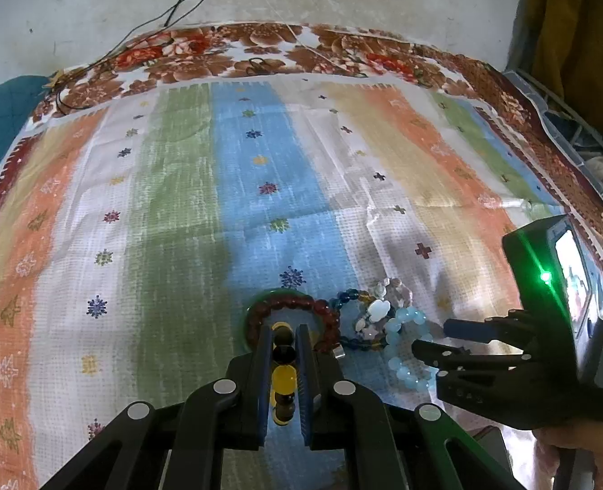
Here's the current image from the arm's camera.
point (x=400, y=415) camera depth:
0.061 m
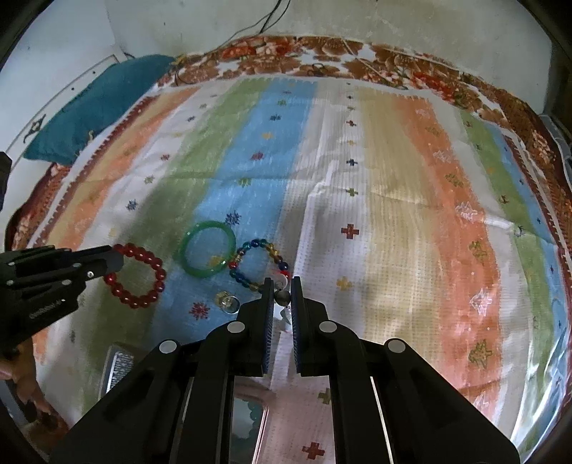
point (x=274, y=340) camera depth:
0.189 m
